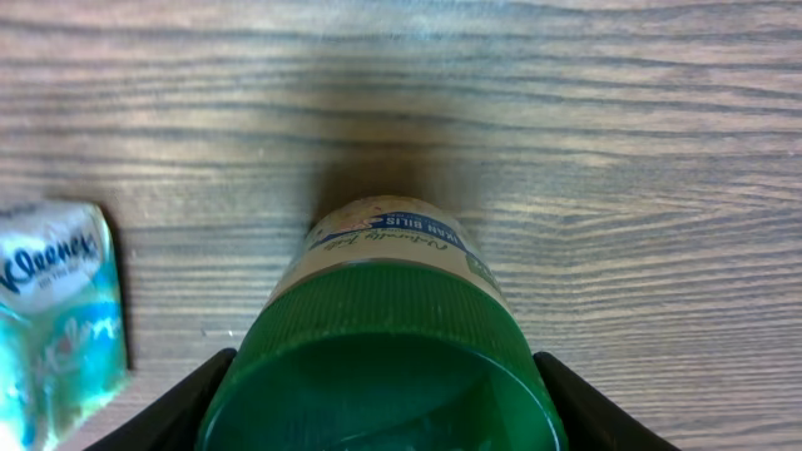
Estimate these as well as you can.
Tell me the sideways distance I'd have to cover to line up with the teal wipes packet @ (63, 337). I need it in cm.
10.4 centimetres left
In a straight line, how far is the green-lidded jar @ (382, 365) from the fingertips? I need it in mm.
around 36 millimetres
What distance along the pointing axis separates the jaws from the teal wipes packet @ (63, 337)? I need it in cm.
around 2.7 centimetres
